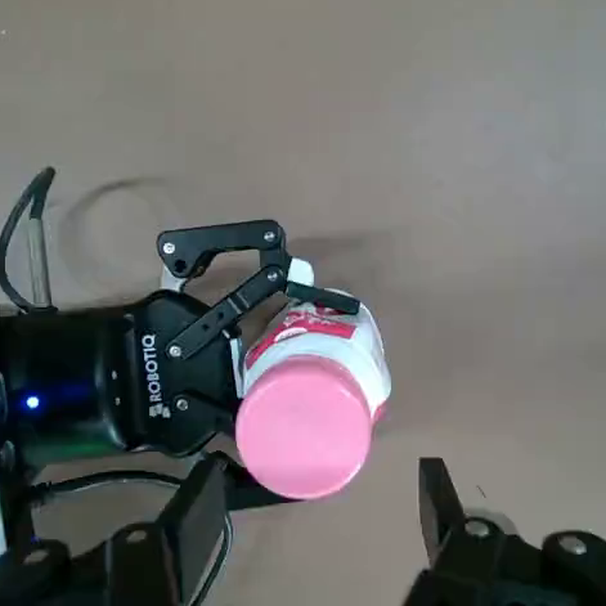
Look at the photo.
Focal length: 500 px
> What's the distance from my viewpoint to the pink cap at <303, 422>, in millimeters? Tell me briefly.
The range from the camera to the pink cap at <303, 422> is 141 millimeters.
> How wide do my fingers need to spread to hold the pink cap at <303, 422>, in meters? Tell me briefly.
To fit around the pink cap at <303, 422>, the fingers should spread 0.038 meters.
